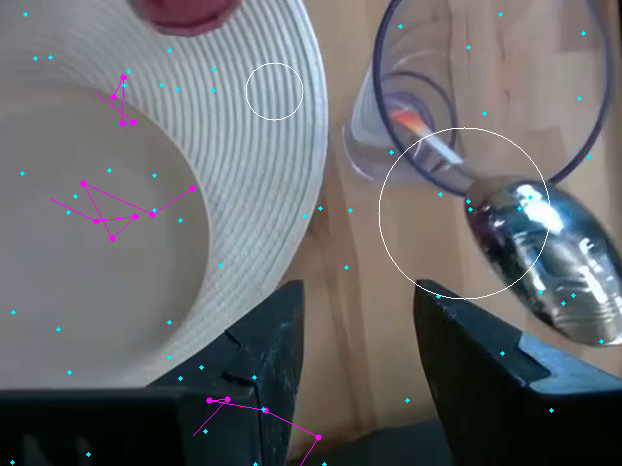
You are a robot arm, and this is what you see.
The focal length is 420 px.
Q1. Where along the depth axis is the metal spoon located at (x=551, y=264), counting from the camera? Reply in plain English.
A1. Judging by eye, the metal spoon located at (x=551, y=264) is 0.115 meters from the camera.

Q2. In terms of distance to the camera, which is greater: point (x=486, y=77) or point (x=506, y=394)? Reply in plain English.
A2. Of point (x=486, y=77) and point (x=506, y=394), the one farther from the camera is point (x=486, y=77).

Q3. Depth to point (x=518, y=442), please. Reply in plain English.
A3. Judging by eye, point (x=518, y=442) is 0.061 meters from the camera.

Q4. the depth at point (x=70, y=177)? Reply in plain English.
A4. Relative to the camera, point (x=70, y=177) sits at a depth of 0.268 meters.

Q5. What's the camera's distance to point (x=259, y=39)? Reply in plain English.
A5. The scene depth at point (x=259, y=39) is 0.270 meters.

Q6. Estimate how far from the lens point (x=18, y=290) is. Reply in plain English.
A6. Judging by eye, point (x=18, y=290) is 0.269 meters from the camera.

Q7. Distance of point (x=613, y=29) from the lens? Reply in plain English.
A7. Point (x=613, y=29) has a depth from the camera of 0.288 meters.

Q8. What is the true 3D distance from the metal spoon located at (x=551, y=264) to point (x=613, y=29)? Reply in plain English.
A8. A straight line from the metal spoon located at (x=551, y=264) to point (x=613, y=29) would be 0.275 meters long.

